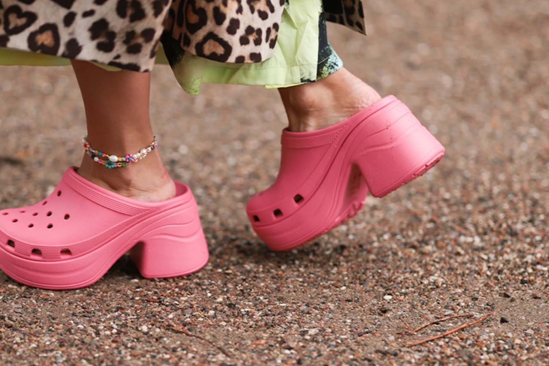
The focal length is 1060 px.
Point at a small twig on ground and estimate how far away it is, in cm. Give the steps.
Position in the image: (449, 332)
Opposite edges: (407, 346), (493, 313)
Span in pixels = √((493 - 407)² + (346 - 313)²) = 92 px
True span ≈ 10.2 cm
Depth = focal length · true span / span in pixels = 1060 · 10.2 / 92 = 117.5 cm
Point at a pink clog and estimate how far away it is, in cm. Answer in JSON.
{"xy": [96, 235], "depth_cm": 123.0}
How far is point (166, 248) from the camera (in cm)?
126.7
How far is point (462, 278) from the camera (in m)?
1.280
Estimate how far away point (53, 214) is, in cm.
124.6
